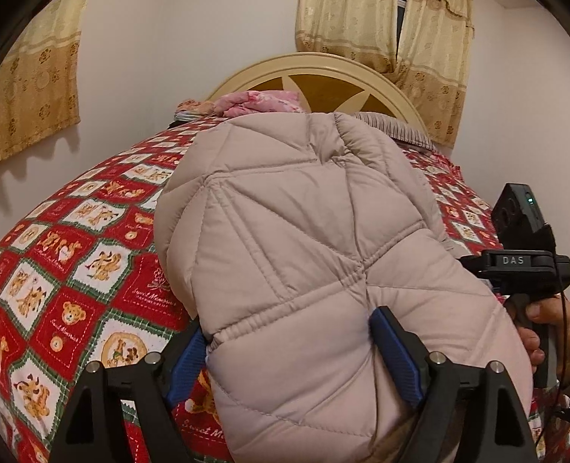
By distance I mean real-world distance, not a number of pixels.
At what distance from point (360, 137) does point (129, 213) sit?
328mm

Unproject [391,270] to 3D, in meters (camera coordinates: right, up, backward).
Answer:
(0.057, -0.021, -0.115)

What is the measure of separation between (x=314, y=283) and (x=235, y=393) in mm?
63

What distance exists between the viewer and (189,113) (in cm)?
134.0

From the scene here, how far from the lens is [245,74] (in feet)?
4.676

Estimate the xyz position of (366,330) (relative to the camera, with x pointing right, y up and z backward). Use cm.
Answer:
(4.0, -4.8, -10.1)

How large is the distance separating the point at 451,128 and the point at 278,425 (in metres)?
2.059

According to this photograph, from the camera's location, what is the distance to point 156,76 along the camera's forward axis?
1388mm

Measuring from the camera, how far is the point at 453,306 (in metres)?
0.096

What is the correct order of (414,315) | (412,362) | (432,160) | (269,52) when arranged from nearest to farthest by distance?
(412,362) → (414,315) → (432,160) → (269,52)

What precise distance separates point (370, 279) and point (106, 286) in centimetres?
24.4

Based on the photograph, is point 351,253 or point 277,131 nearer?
point 351,253

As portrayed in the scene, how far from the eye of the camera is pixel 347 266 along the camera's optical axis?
0.378 feet

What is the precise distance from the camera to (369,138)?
14.7cm

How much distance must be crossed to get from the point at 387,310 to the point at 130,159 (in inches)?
25.54

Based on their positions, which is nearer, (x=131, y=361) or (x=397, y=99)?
(x=131, y=361)

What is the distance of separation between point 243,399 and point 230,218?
8.6 centimetres

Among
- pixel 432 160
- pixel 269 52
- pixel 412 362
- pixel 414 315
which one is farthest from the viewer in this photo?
pixel 269 52

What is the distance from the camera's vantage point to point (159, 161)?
0.488m

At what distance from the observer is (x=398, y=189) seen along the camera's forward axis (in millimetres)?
135

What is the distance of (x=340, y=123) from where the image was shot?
157 mm

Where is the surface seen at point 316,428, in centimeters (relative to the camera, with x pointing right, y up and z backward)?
(1.3, -8.1, -7.1)
